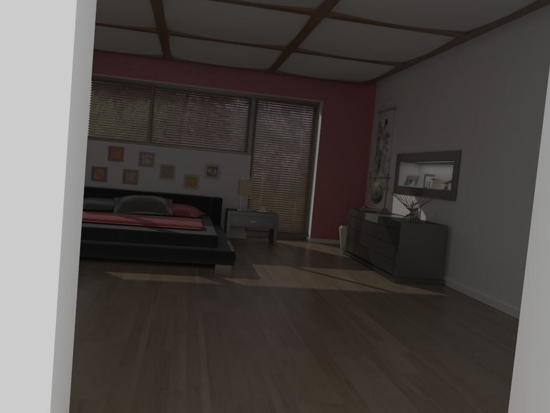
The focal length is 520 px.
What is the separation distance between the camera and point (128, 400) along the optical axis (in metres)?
2.11

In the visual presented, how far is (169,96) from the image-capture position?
24.4 ft

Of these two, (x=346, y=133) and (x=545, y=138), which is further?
(x=346, y=133)

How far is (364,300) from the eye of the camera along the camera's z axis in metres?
4.25

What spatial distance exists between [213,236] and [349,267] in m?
1.66

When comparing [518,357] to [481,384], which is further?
[481,384]

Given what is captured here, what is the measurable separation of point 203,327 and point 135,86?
5.08 m

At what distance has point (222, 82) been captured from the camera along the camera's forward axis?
7.37 meters

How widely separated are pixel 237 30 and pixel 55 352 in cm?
445

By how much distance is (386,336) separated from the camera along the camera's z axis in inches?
130

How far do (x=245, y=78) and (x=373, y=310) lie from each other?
4.51 meters

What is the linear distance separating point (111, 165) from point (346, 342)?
5009 millimetres

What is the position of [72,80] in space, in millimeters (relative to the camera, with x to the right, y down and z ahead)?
(-406, -253, 1048)

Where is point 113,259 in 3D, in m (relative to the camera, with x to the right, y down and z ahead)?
(-1.57, 0.51, 5.06)

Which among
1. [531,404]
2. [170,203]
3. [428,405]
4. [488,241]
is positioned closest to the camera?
[531,404]

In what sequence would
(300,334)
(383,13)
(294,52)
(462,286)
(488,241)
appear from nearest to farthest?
(300,334) < (383,13) < (488,241) < (462,286) < (294,52)

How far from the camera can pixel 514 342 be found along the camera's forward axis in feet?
11.2

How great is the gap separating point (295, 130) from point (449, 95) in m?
2.76

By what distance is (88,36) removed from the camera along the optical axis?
3.82 ft

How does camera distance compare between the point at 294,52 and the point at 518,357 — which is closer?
the point at 518,357

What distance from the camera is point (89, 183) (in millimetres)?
7087

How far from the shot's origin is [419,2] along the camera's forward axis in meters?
3.81

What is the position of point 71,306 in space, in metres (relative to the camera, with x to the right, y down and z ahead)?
(-0.47, 0.23, 1.21)
